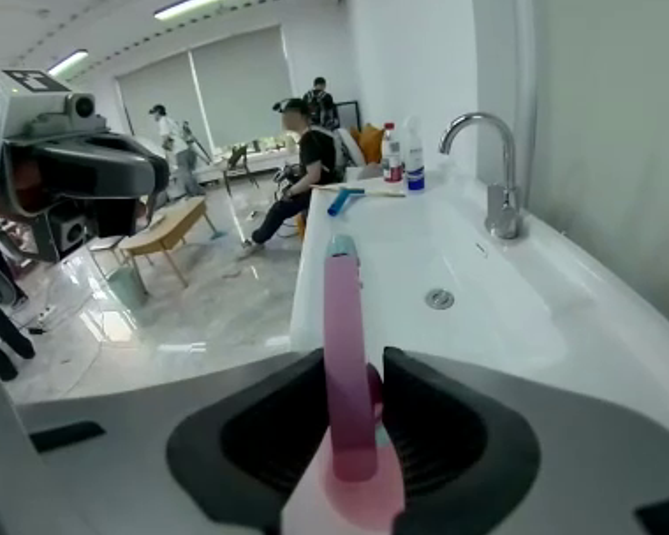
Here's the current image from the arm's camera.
[request] Would pixel [125, 178] be farther from the viewpoint than pixel [546, 88]? Write 1 for yes and 0 for no.
[reply] 0
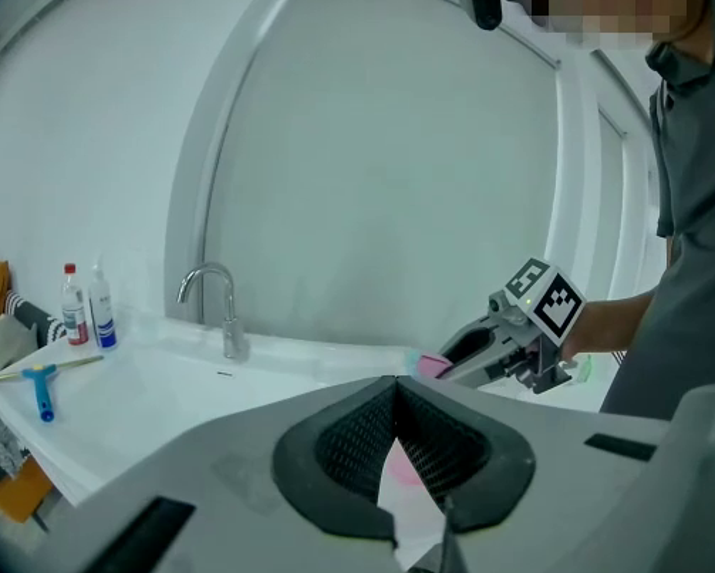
[request] Would pixel [276, 91] be farther from the viewpoint than pixel [560, 249]? Write 1 for yes and 0 for no.
[reply] 0
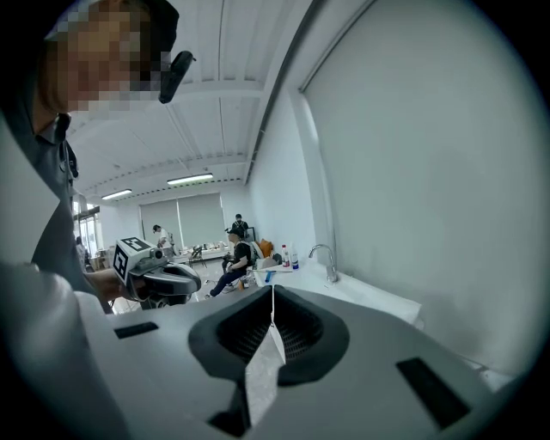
[request] Would pixel [234, 195] be farther from the viewpoint than pixel [358, 271]? Write 1 for yes and 0 for no.
[reply] 1
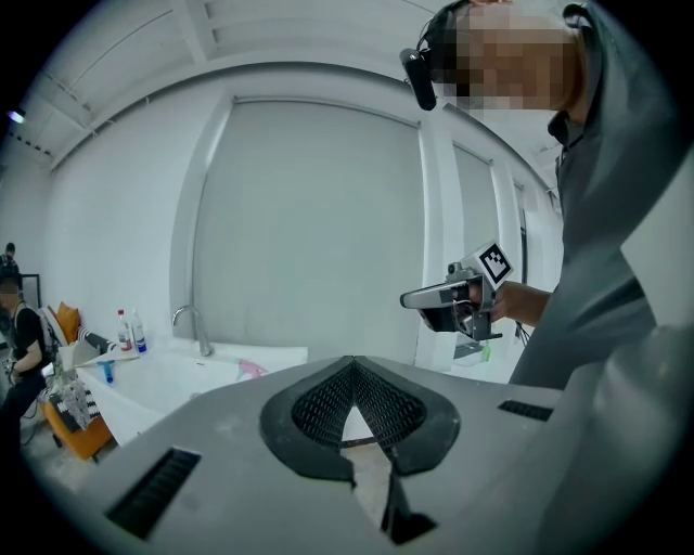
[request] Would pixel [234, 183] be farther from the viewpoint than pixel [479, 145]? Write 1 for yes and 0 for no.
[reply] 0
